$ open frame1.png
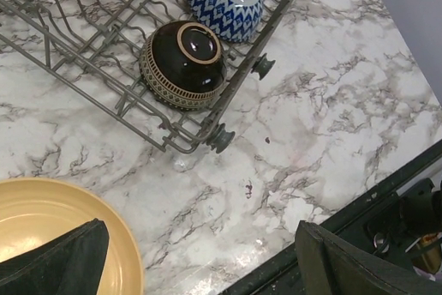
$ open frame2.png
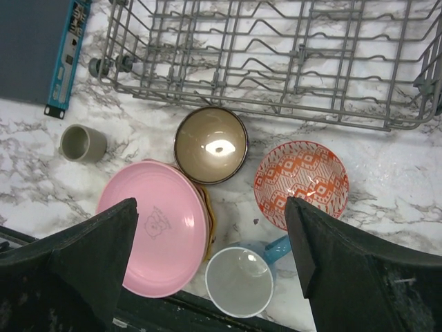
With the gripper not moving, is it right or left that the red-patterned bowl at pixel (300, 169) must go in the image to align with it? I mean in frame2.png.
left
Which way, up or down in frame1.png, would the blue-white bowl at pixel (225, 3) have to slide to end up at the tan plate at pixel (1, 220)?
down
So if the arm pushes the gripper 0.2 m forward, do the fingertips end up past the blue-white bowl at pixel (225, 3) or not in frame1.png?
no
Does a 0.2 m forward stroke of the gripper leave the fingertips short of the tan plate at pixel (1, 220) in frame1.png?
no
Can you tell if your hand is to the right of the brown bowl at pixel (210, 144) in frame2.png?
yes
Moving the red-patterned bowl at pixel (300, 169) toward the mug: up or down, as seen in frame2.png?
down
